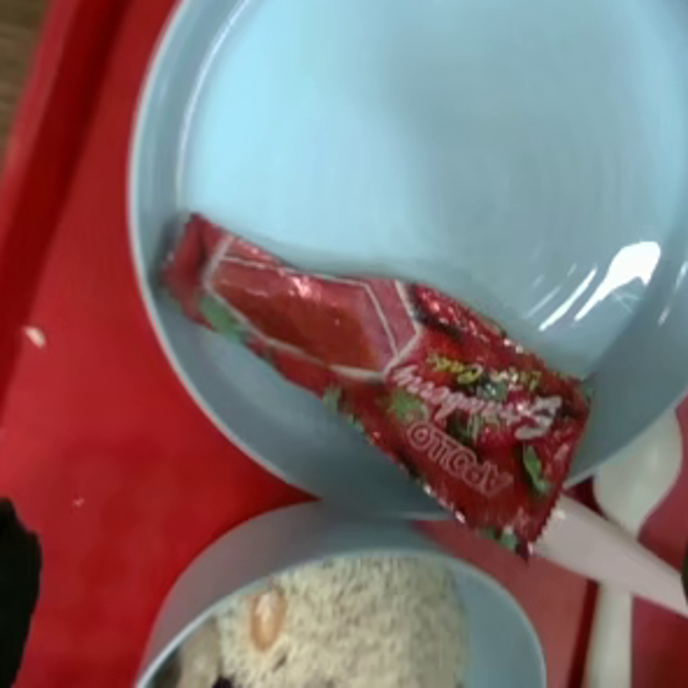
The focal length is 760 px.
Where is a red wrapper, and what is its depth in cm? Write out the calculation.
Pixel: (384, 375)
Endpoints: (186, 223), (564, 482)
Size in pixels = sqrt((564 - 186)**2 + (482 - 223)**2) = 458 px
Actual size ~ 12.6 cm
Distance from the camera = focal length * actual size / size in pixels = 760 * 12.6 / 458 = 20.9 cm
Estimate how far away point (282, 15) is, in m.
0.195
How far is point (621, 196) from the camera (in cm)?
23.2
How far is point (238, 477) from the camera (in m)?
0.224
